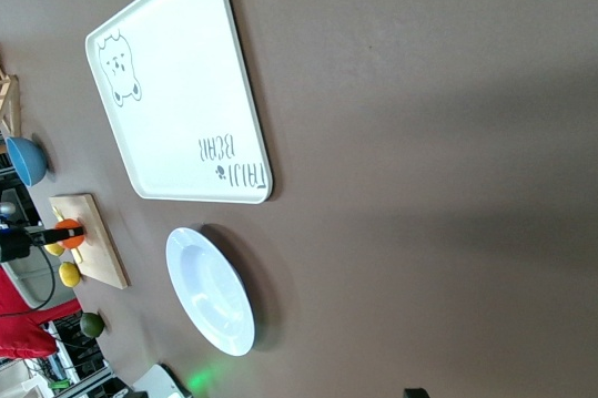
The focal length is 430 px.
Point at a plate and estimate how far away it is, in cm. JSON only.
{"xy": [209, 287], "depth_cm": 71.0}
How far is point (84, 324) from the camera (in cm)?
136.4
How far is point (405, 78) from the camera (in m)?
0.339
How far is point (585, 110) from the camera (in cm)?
26.3
